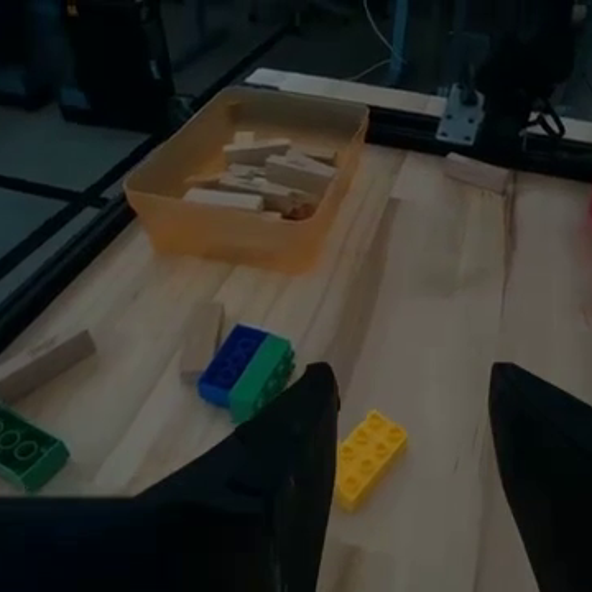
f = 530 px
1. Should a stitched panorama frame go on the left or right edge to reveal more space on the side of the gripper opposite the tan wooden block at (43, 362)?
right
2. If a scanner moves across this frame left to right, which of the small yellow plastic brick at (369, 451) or the green block at (22, 453) gets scanned earlier?
the green block
3. To slide the small yellow plastic brick at (369, 451) toward the tan wooden block at (43, 362), which way should I push it, right or left, from the camera's view?
left
